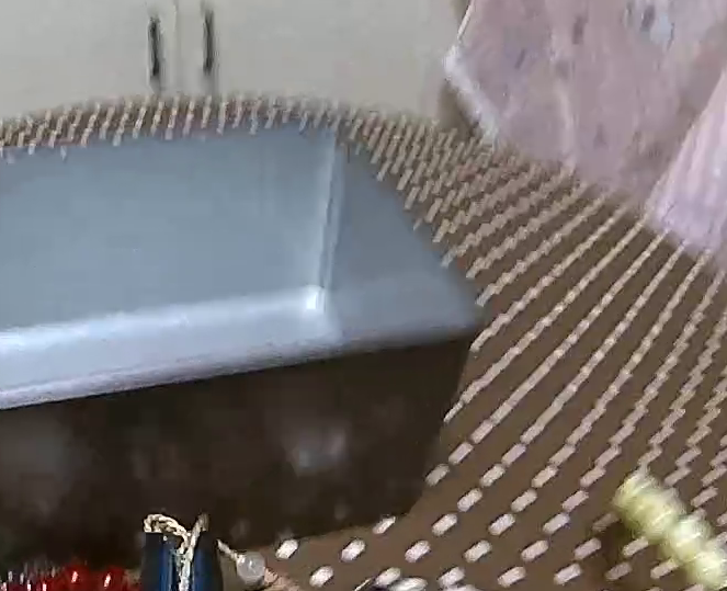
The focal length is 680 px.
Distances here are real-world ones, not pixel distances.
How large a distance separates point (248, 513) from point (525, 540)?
0.257 ft

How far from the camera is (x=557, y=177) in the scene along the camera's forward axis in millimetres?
344

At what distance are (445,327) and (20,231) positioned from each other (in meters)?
0.12

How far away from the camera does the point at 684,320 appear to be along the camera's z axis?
0.27 metres

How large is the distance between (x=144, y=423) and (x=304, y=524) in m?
0.06

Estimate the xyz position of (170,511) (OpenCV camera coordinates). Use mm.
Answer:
(-40, 46, 136)

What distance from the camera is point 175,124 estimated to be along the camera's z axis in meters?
0.33

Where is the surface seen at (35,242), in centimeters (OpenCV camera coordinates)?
(-9.4, -1.7, 18.2)

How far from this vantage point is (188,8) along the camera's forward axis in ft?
2.55

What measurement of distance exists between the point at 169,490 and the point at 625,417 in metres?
0.16

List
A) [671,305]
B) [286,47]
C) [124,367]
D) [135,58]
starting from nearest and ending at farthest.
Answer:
1. [124,367]
2. [671,305]
3. [135,58]
4. [286,47]

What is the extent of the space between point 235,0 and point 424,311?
2.505 feet

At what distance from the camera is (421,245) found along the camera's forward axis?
156 millimetres

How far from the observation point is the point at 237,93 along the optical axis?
2.885ft

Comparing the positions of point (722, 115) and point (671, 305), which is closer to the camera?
point (671, 305)

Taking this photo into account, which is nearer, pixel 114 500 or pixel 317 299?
pixel 114 500

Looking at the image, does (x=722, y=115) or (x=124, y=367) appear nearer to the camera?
(x=124, y=367)

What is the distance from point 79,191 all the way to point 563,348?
0.17 metres

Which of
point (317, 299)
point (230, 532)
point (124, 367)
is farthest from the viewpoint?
point (317, 299)

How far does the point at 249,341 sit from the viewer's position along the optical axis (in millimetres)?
214

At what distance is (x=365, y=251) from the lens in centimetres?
18.5

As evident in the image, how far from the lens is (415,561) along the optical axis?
164mm

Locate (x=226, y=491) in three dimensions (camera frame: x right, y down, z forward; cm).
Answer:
(-2.8, 4.1, 13.8)
